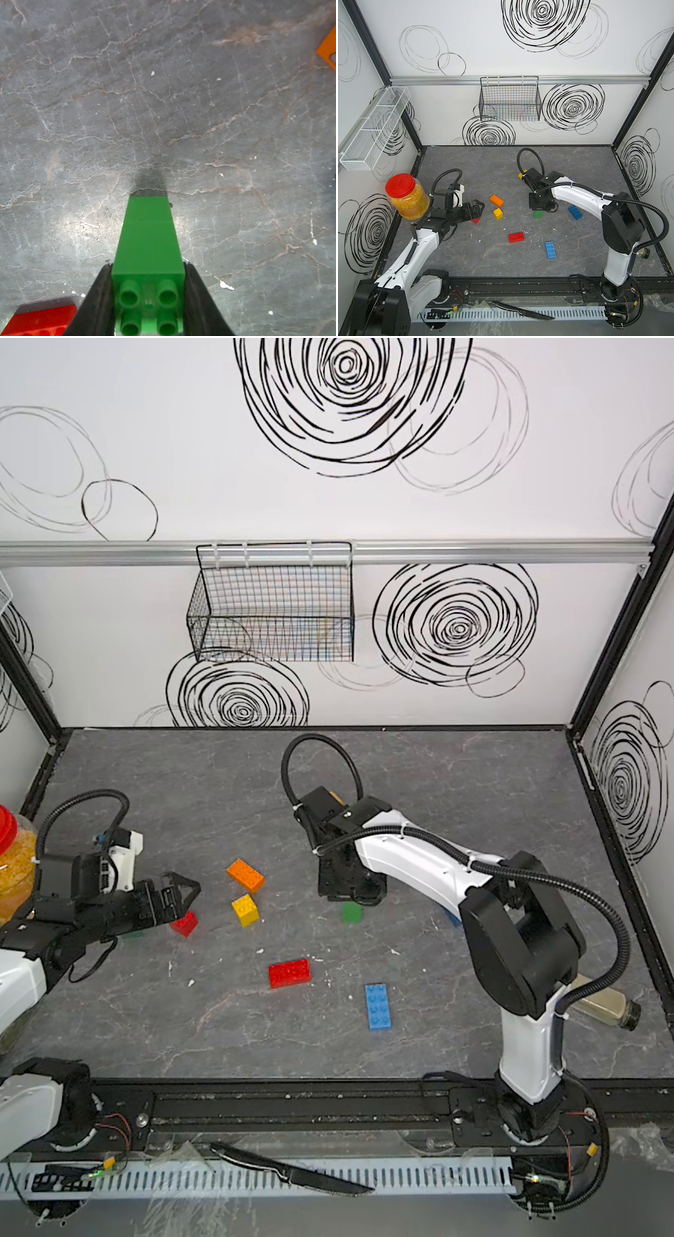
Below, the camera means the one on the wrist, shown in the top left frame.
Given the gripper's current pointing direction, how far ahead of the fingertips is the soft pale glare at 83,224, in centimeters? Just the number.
6.0
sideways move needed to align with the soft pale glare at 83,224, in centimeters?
left by 5.7
